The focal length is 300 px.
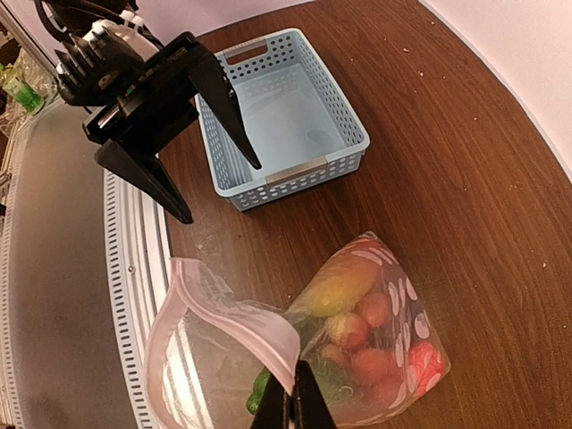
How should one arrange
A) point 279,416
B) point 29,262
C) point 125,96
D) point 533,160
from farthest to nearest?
1. point 29,262
2. point 533,160
3. point 125,96
4. point 279,416

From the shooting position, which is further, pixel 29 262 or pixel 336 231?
pixel 29 262

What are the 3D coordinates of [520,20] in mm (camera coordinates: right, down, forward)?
(441, -370, 380)

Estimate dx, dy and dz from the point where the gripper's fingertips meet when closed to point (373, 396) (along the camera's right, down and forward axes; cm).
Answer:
(7.1, 10.8, 13.6)

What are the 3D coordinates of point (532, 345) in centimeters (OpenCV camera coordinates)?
(35.0, 19.2, 31.1)

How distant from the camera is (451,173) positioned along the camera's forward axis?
427 mm

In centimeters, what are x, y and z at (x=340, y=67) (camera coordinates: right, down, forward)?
(9.6, -28.3, 54.0)

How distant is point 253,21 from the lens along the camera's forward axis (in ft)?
2.10

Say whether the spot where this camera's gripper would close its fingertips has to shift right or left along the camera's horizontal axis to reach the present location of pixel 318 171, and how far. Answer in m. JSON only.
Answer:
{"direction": "right", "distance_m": 0.036}

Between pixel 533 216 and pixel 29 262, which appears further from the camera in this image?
pixel 29 262

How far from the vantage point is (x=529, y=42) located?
0.39m

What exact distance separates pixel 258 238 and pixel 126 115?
0.940 ft

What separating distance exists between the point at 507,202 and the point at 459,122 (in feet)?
0.53

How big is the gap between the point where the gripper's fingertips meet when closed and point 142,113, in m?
0.18

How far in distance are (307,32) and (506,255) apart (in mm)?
590

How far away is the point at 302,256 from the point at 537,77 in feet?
1.84

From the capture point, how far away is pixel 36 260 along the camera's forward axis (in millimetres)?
470

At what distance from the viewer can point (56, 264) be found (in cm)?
45.9

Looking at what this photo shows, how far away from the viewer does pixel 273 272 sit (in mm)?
409

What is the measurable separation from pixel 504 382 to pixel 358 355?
26.9 centimetres

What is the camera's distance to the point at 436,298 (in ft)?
1.20

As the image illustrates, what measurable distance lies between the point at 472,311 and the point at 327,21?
2.154 ft

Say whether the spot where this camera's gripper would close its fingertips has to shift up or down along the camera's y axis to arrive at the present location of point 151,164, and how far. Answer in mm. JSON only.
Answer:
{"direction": "up", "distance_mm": 91}

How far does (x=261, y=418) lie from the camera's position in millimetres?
61

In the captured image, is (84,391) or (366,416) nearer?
(366,416)

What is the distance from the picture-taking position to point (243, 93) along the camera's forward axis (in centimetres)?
53.7

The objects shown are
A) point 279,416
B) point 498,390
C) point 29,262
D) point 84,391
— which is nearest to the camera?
point 279,416
